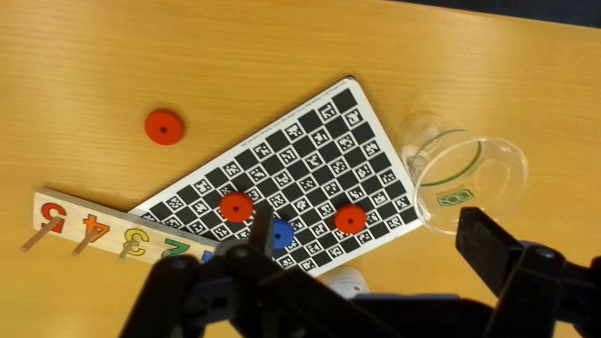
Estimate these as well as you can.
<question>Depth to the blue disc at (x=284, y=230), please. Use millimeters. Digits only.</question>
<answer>399</answer>
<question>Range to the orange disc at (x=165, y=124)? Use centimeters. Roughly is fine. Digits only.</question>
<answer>34</answer>
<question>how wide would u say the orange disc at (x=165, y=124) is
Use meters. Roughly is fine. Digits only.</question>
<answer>0.04</answer>
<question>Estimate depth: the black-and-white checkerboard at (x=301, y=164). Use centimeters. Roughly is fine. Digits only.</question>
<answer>37</answer>
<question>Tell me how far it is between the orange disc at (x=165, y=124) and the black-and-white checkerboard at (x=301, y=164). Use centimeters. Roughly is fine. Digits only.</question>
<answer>14</answer>
